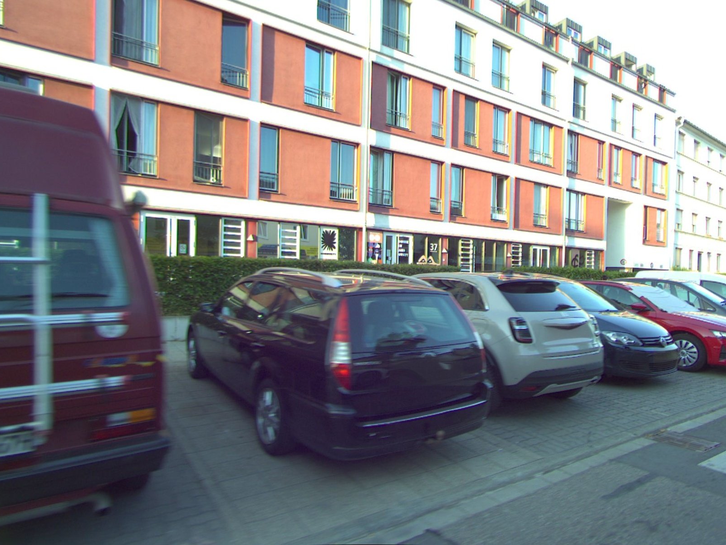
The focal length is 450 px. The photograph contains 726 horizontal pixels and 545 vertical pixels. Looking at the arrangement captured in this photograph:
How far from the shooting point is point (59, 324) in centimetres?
209

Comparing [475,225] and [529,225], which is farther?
[529,225]

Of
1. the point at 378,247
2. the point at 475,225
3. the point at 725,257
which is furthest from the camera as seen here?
the point at 725,257

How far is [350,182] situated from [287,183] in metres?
3.09

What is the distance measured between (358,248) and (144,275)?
1691cm

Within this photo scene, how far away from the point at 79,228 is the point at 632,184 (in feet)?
122

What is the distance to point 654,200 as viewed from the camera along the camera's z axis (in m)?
34.1

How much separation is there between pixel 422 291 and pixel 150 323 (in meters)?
2.15

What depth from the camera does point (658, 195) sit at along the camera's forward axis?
3441 cm

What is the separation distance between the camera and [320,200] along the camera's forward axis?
1824cm

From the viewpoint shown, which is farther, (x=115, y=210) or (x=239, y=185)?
(x=239, y=185)

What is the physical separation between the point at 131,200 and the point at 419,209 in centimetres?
1901

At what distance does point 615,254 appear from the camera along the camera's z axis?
32731mm

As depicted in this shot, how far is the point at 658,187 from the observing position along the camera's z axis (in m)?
34.7

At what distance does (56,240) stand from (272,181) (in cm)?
1533

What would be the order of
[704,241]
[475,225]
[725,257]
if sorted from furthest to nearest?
[725,257]
[704,241]
[475,225]

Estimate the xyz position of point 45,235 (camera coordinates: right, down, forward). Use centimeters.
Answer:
(-175, -20, 249)

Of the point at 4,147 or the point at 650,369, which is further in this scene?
the point at 650,369

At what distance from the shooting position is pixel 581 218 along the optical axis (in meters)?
28.8

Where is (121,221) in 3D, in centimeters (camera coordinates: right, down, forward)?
(-139, -28, 261)

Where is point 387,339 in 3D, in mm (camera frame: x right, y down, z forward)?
(210, 550, 3779)

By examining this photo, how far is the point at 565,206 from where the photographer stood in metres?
28.0

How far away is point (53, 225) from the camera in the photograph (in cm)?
263
